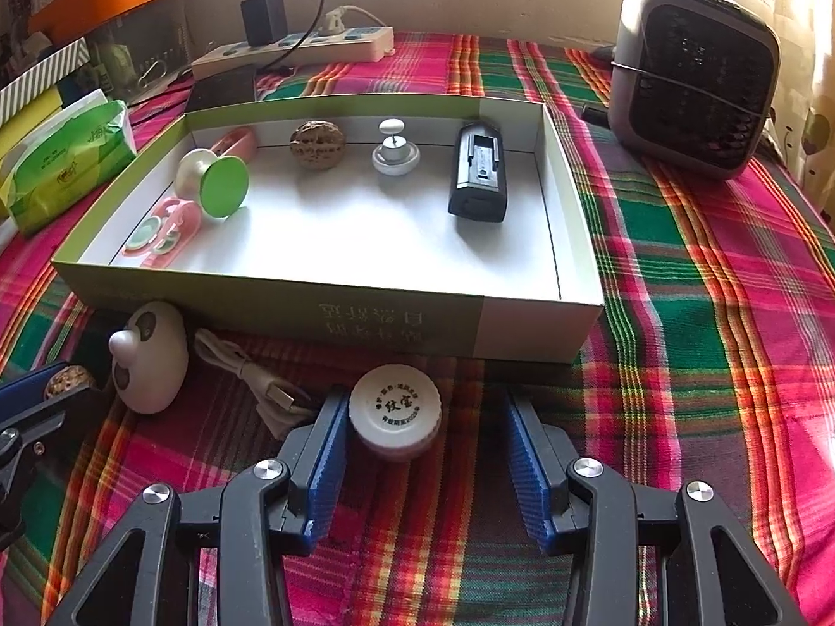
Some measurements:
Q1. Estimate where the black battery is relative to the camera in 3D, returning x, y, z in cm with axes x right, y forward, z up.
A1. 2.5, 17.1, 5.3

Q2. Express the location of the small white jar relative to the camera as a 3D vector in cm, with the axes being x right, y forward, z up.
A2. -0.7, 10.3, -3.4

